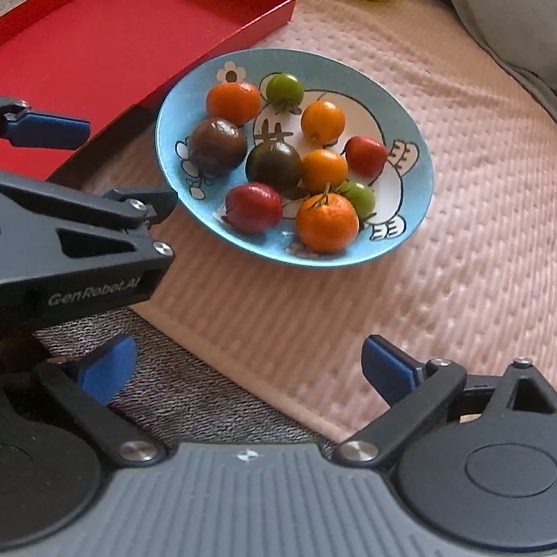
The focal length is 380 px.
Question: To look directly at the blue plate @ 404,185, should a person sharing the camera's viewpoint turn right or left?
Answer: Right

Question: Trimming the image upward from its lower edge, which of the glossy red fruit @ 254,208 or the orange @ 231,101 is the last to be trimmed off?
Answer: The orange

